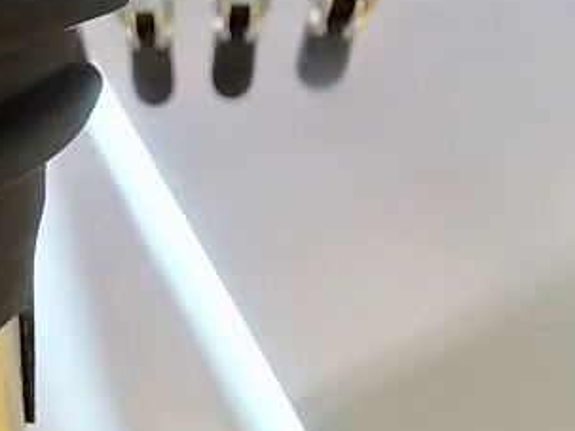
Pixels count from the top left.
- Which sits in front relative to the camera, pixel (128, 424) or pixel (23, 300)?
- Pixel (23, 300)
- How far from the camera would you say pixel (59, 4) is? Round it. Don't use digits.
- Four centimetres
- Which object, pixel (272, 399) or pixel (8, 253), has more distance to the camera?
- Pixel (272, 399)
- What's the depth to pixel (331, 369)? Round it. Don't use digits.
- Seventy-four centimetres
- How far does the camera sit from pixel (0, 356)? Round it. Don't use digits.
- Eight centimetres
